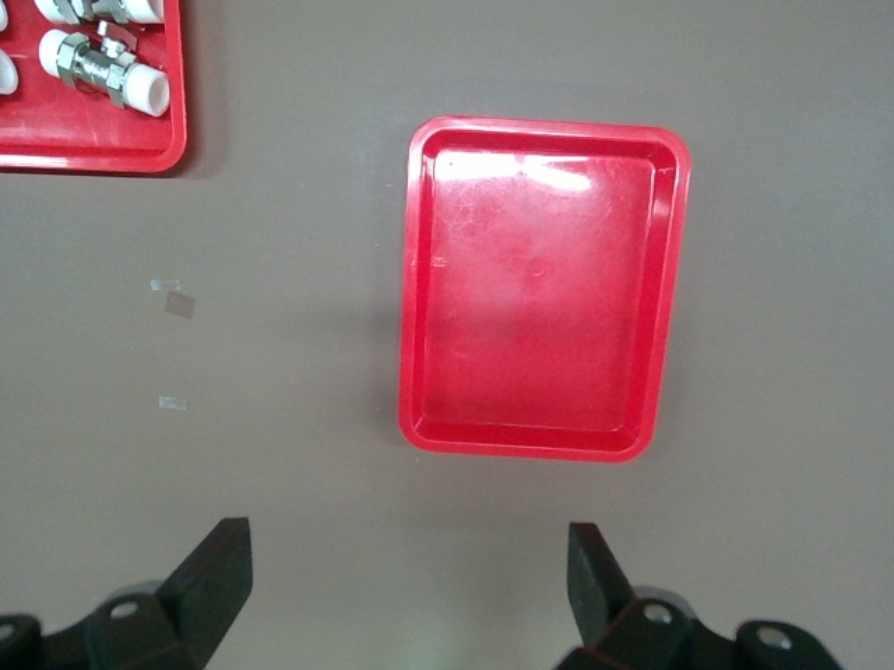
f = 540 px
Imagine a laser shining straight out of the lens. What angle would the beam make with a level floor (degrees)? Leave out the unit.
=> 78
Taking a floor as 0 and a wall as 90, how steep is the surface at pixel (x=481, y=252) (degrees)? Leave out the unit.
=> 0
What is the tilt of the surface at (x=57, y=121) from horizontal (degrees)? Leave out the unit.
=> 0
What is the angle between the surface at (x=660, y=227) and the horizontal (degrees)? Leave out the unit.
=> 65
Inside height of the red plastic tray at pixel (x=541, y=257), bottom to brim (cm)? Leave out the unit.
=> 2.9
